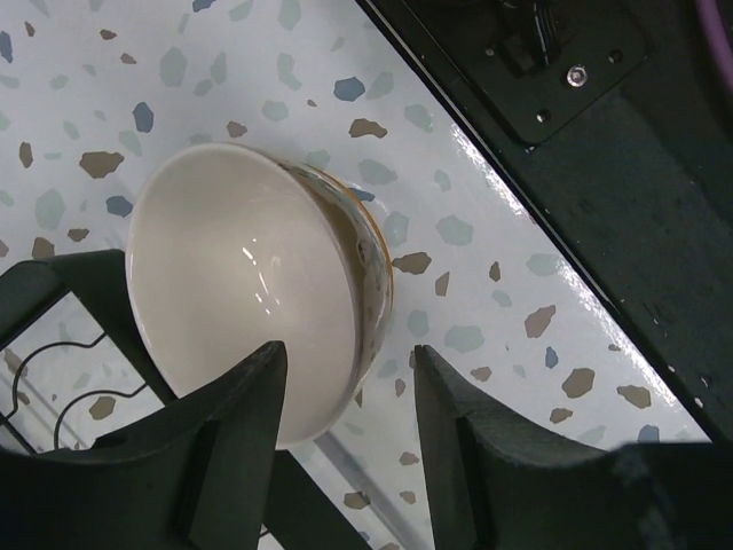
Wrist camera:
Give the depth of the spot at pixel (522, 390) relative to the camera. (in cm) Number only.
24

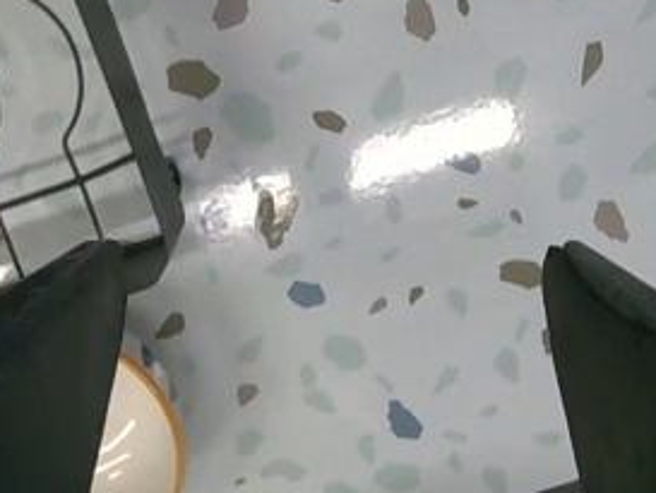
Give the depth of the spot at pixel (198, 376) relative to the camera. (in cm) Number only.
42

